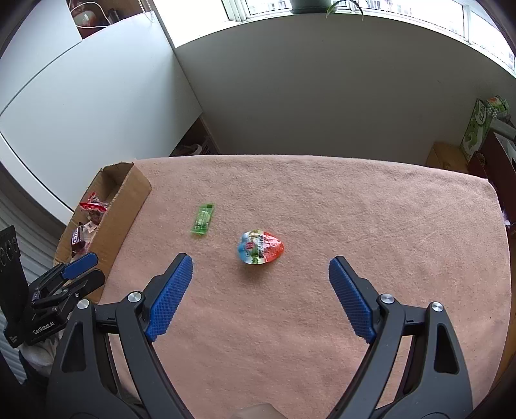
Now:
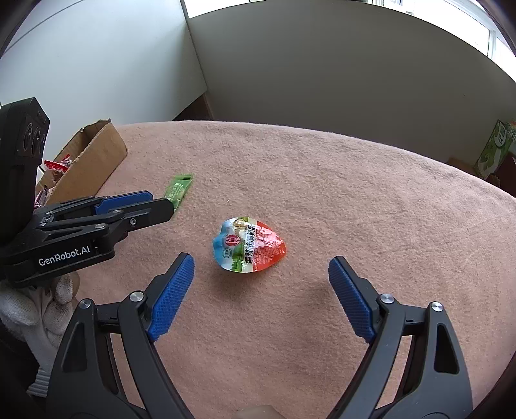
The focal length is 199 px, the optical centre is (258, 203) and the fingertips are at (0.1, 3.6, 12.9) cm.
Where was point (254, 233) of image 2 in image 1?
[262, 239]
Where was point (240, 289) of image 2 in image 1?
[257, 275]
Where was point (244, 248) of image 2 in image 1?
[257, 249]
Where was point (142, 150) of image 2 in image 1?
[164, 184]
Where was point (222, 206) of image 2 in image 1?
[239, 223]
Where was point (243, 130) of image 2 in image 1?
[244, 163]
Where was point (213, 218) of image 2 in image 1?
[234, 233]
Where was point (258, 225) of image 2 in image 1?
[264, 234]
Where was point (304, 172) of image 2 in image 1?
[291, 193]
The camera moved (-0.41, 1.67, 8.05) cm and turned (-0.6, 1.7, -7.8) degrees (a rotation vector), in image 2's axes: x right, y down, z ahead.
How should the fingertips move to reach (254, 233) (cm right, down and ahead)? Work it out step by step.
In image 1: (262, 239)
Lens distortion: small
Corrected for the turn = (262, 239) rotated by (0.6, -1.7, 7.8) degrees = (251, 237)
Shift in y = 237 - 233 = 4 px, too small to triangulate
Depth ≈ 13.1 cm
Right of the camera = (x - centre x) × depth / focal length = (254 - 258) × 13.1 / 199 = -0.3 cm
Down from the camera = (y - centre y) × depth / focal length = (233 - 203) × 13.1 / 199 = 2.0 cm
Offset = (right, down, depth) - fingertips = (-0.3, 2.0, 13.1) - (0.1, 3.6, 12.9) = (-0.4, -1.6, 0.2) cm
If I closed now, would that point be between the fingertips? maybe
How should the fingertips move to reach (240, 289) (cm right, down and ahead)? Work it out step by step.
In image 1: (257, 275)
Lens distortion: small
Corrected for the turn = (257, 275) rotated by (0.6, -1.7, 7.8) degrees = (242, 272)
Shift in y = 272 - 289 = -17 px
Pixels from centre = 272 - 203 = 69 px
Depth = (focal length × move down - pixels from centre × move ahead) / shift = (199 × 1.67 - 69 × 8.05) / (-17) = (332.33 - 555.45) / (-17) = -223.12 / (-17) = 13.1 cm
Right of the camera ≈ -1.3 cm
Down from the camera ≈ 6.1 cm
Offset = (right, down, depth) - fingertips = (-1.3, 6.1, 13.1) - (0.1, 3.6, 12.9) = (-1.4, 2.5, 0.2) cm
If I closed now, would that point be between the fingertips? no
